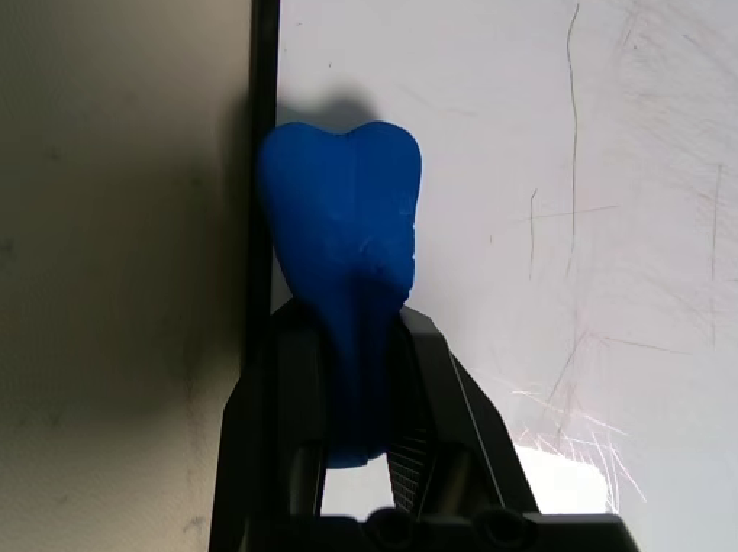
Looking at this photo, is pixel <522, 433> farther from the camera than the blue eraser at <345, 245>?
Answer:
yes
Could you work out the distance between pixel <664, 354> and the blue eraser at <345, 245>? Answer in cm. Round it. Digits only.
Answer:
10
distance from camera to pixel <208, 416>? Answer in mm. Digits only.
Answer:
140
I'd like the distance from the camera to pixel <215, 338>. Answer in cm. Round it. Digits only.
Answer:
14
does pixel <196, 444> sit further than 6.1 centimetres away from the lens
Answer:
yes
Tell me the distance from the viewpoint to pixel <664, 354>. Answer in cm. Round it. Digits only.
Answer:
16
